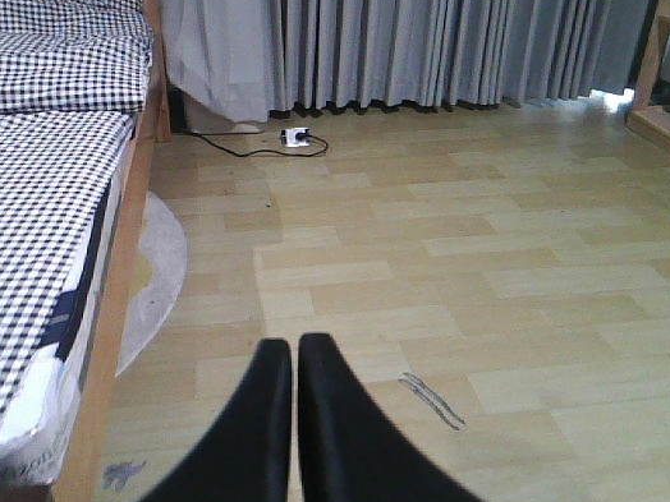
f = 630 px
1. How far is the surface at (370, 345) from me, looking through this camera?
About 148.3 cm.
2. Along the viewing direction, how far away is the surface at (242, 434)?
About 9.0 cm.
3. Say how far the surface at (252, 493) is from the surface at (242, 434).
About 1.4 cm.
